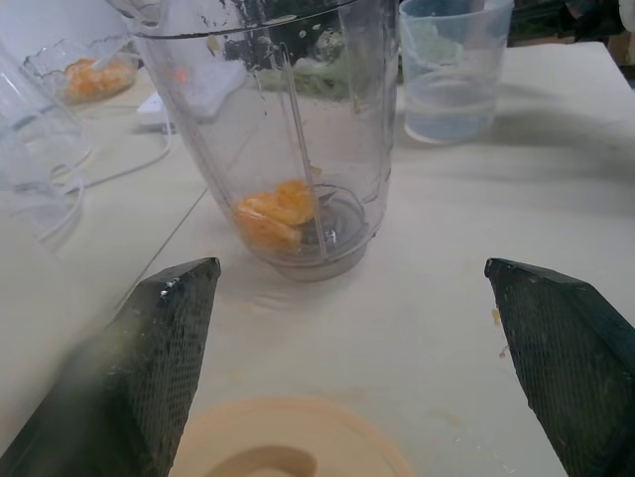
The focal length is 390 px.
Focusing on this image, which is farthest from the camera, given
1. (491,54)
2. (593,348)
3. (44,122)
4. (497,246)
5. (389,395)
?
(44,122)

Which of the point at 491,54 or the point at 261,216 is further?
the point at 491,54

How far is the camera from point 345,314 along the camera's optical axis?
24.0 cm

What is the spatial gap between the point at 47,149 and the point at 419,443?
495 mm

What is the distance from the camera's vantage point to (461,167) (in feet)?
1.096

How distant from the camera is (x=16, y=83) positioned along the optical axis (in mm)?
411

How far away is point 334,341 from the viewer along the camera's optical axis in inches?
8.90

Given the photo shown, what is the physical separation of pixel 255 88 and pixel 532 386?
13.6cm

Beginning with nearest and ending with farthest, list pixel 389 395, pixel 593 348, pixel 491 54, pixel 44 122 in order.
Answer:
1. pixel 593 348
2. pixel 389 395
3. pixel 491 54
4. pixel 44 122

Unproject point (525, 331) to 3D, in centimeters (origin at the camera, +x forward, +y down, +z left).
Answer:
(8.2, 1.9, -4.4)

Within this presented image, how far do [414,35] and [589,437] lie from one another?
0.334 m

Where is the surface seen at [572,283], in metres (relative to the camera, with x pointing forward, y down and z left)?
(0.073, 0.008, -0.048)

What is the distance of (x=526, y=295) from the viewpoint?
8.2 centimetres

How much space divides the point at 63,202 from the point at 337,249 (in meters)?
0.302

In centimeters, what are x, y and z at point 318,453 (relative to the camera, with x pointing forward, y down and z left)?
(16.0, 8.7, -0.1)

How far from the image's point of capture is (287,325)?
24.1 cm

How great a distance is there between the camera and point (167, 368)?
67mm

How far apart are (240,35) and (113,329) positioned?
0.119 metres

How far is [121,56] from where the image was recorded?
646mm

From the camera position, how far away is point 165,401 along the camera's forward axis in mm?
66

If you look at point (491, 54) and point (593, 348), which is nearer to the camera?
point (593, 348)

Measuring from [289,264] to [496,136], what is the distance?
0.246 metres

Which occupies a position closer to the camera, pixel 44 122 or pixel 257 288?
pixel 257 288
